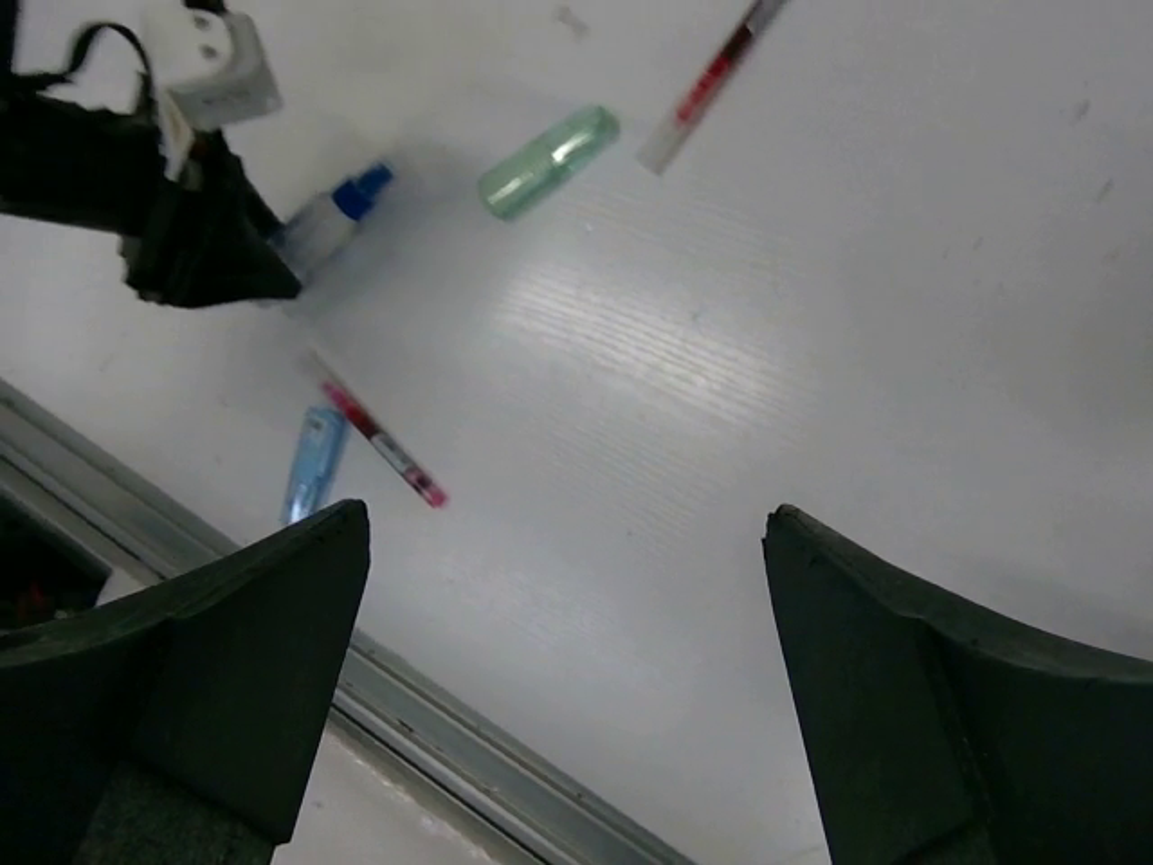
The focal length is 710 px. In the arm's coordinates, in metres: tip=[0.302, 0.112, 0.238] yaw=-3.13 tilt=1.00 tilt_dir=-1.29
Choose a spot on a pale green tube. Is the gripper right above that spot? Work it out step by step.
Pale green tube: pixel (550, 161)
Spot straight below the gripper: (751, 495)
Offset right in the image: about -0.107 m
Offset up in the image: about 0.185 m
Image right, in the arm's axes = (cos(yaw), sin(yaw)) = (cos(-3.13), sin(-3.13)) = (-1.000, -0.012)
Image up, in the arm's axes = (-sin(yaw), cos(yaw)) = (0.012, -1.000)
Move = offset right * image right + offset up * image up = -0.107 * (-1.000, -0.012) + 0.185 * (0.012, -1.000) = (0.109, -0.184) m
Target = tip + move = (0.302, 0.112) + (0.109, -0.184) = (0.411, -0.072) m
Distance to move = sqrt(0.109^2 + (-0.184)^2) = 0.214 m
Lined up (within 0.02 m)? 0.214 >= 0.02, so no
